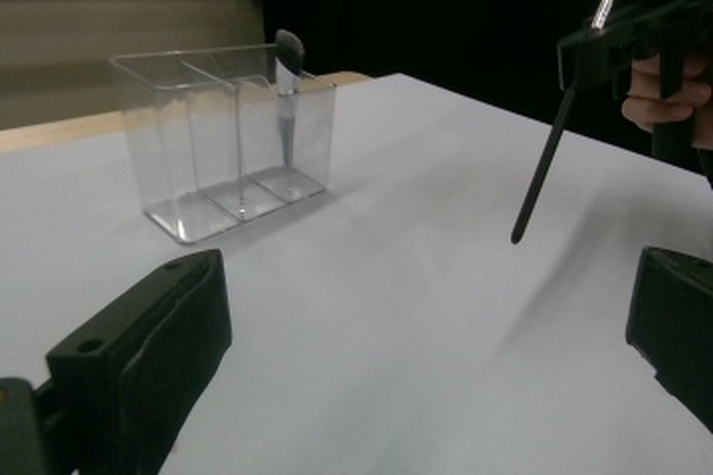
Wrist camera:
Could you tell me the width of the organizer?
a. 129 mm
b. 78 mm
a. 129 mm
